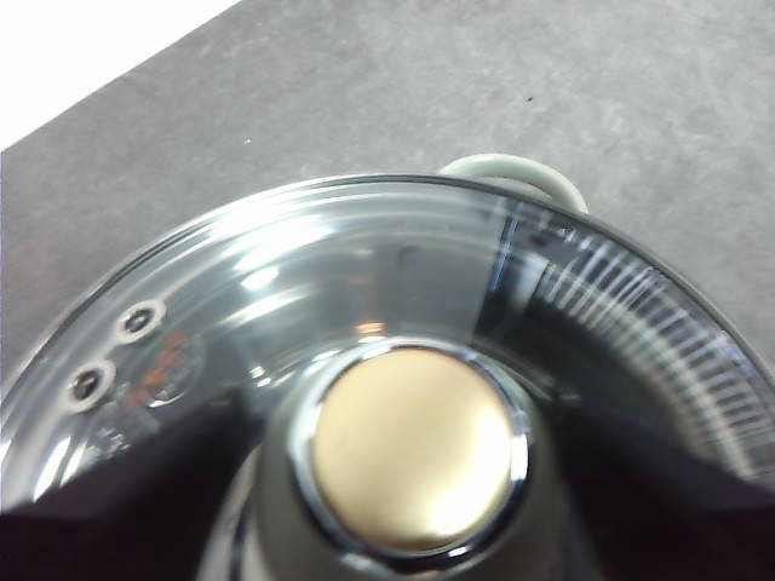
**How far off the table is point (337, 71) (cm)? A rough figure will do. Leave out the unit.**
0

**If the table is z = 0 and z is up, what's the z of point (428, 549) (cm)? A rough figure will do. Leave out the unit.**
19

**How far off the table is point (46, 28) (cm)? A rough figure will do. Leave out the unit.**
6

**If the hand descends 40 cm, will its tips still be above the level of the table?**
no

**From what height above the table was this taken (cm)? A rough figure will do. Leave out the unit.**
29

